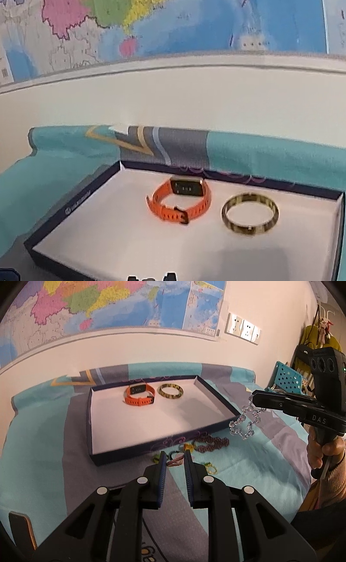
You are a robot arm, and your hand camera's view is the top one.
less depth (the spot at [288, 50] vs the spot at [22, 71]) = the spot at [288, 50]
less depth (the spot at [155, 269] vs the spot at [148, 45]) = the spot at [155, 269]
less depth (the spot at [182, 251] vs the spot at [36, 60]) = the spot at [182, 251]
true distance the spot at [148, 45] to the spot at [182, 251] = 292 millimeters
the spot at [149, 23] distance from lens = 412 millimeters
